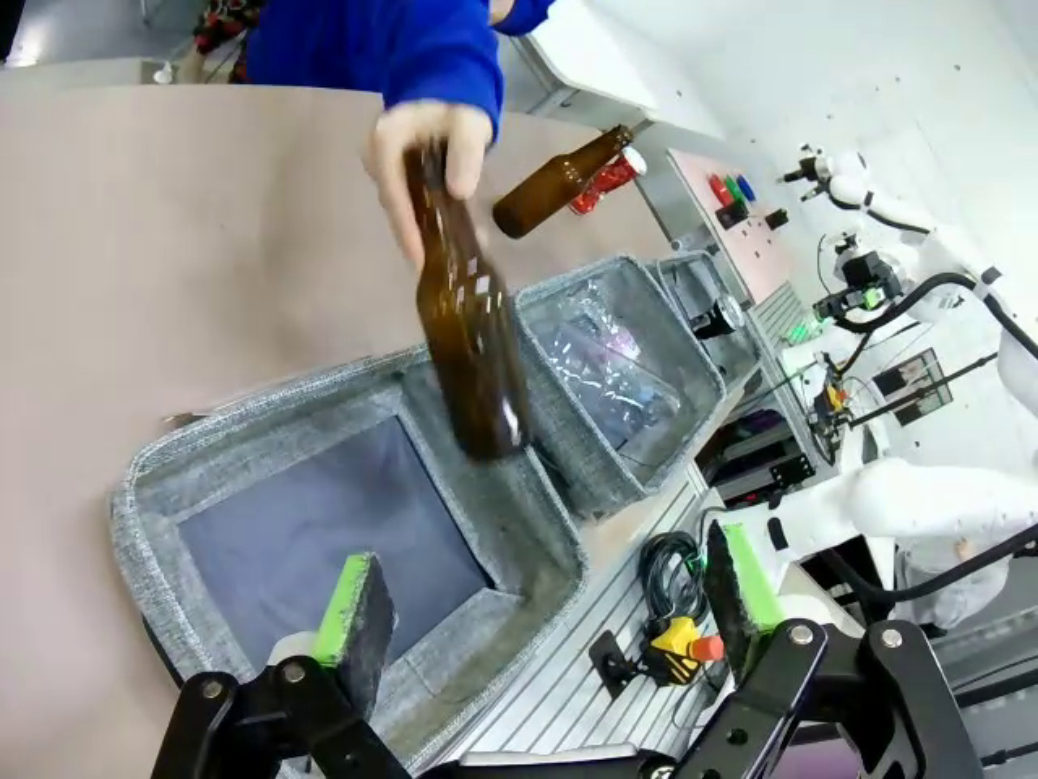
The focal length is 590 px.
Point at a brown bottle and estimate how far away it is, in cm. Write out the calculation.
Location: (563, 177)
Edges: (550, 159), (577, 196)
Size in pixels = √((577 - 550)² + (196 - 159)²) = 46 px
True size ≈ 5.3 cm
Depth = focal length · true size / size in pixels = 590 · 5.3 / 46 = 68.0 cm
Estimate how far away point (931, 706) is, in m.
0.07
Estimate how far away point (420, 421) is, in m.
0.47
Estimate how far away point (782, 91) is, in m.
2.85
